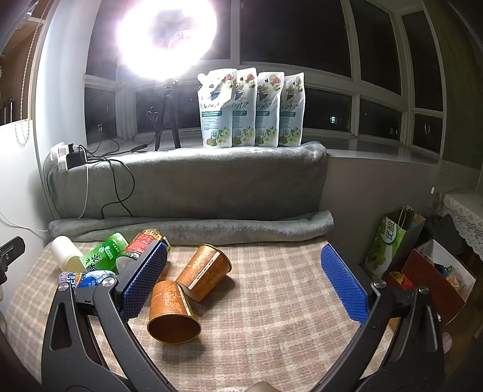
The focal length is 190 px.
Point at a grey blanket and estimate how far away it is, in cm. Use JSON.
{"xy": [181, 232], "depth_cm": 39.1}
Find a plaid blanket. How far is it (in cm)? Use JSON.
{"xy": [275, 323], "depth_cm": 22.3}
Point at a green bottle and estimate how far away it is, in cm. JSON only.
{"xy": [101, 257], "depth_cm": 26.5}
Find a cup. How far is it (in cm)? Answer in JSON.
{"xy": [208, 266], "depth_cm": 27.1}
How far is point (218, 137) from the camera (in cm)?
47.4
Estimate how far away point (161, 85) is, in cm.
92.8
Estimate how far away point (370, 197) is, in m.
0.463
